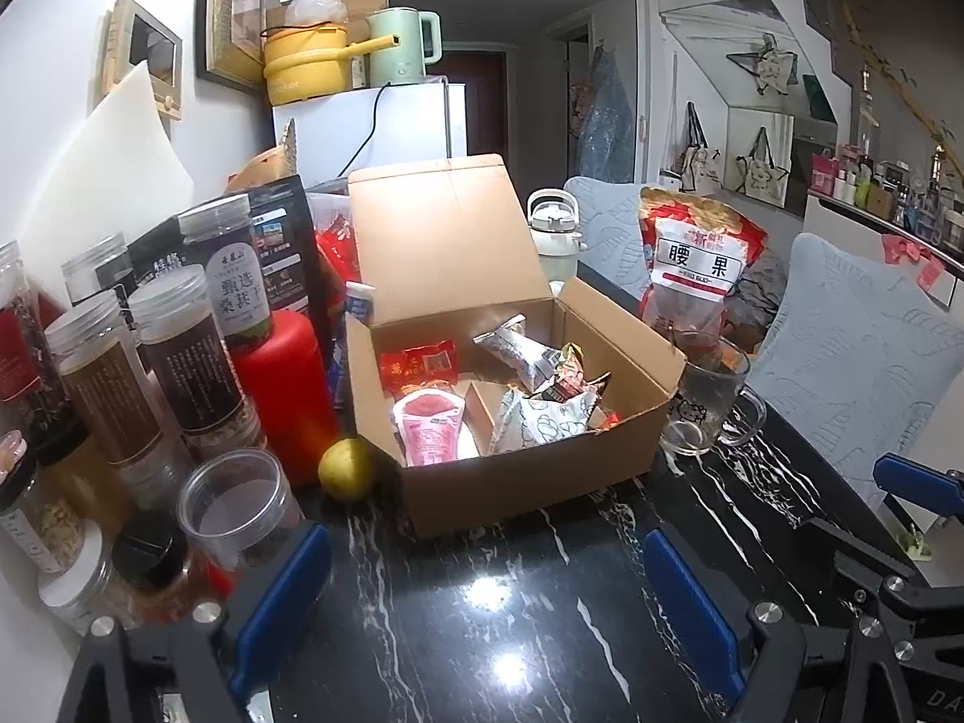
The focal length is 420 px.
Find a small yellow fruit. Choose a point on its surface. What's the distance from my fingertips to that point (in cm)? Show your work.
Where the fingertips would meet: pixel (483, 517), depth ≈ 13.1 cm
Small yellow fruit: pixel (348, 471), depth ≈ 33.6 cm
Ahead = object depth - fingertip depth = 33.6 - 13.1 = 20.5 cm
Right of the fingertips ≈ -11.5 cm
Down from the fingertips ≈ 1.8 cm
Total distance = sqrt(ahead^2 + right^2 + down^2) = sqrt(20.5^2 + (-11.5)^2 + 1.8^2) = 23.6 cm
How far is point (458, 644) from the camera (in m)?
0.258
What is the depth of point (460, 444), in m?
0.399
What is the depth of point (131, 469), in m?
0.202
